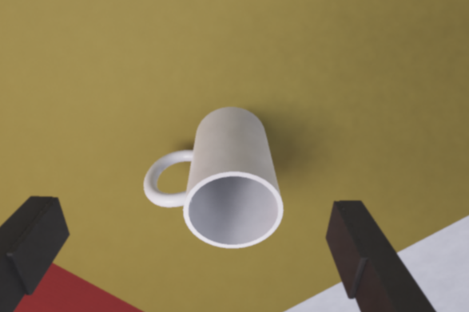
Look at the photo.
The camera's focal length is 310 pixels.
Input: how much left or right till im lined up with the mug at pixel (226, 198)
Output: Right: 0.009 m.
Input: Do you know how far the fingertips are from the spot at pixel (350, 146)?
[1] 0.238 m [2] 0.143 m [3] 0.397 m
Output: 1
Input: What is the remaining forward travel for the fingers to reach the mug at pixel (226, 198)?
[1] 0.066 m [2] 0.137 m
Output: 2
